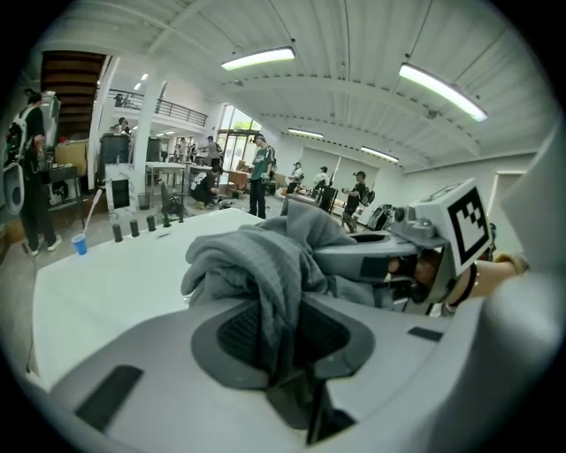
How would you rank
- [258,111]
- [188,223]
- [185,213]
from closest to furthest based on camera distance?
[188,223], [185,213], [258,111]

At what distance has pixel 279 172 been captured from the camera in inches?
224.89

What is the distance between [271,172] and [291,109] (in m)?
2.274

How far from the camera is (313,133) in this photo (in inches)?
141.23

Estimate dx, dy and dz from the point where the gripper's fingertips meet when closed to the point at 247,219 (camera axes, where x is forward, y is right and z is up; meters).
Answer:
(1.050, -0.309, 0.109)

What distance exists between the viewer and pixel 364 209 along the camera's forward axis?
4860mm

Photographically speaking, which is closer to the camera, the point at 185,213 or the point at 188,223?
the point at 188,223

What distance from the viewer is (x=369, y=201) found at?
9.353ft

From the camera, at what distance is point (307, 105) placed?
8.404 ft

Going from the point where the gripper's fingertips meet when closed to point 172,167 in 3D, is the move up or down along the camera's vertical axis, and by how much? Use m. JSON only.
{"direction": "up", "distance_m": 1.162}

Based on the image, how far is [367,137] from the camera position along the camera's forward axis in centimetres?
291.6

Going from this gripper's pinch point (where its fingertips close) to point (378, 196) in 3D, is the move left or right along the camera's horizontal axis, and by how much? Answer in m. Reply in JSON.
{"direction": "right", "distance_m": 3.851}

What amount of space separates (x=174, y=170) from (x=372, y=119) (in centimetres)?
430.4

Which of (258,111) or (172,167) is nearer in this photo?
(172,167)

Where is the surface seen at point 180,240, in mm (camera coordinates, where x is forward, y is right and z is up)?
(716, -626, -89)

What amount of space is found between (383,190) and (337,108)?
12.214ft

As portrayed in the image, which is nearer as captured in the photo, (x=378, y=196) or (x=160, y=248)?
(x=160, y=248)

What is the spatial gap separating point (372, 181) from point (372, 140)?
2.133 metres

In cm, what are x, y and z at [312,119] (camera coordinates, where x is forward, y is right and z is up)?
(328.5, 94.2, 316.8)

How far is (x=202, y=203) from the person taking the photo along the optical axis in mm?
2349

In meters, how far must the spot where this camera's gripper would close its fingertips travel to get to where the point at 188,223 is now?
0.933

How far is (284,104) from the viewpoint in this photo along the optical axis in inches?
108.87

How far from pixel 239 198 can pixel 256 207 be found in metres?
1.347

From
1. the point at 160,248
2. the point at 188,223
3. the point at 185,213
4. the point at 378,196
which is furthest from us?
the point at 378,196

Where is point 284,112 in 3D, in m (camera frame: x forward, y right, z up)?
(3.246, 0.100, 3.373)

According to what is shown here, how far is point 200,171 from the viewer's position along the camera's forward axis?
2617mm

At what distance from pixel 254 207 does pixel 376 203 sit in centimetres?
478.3
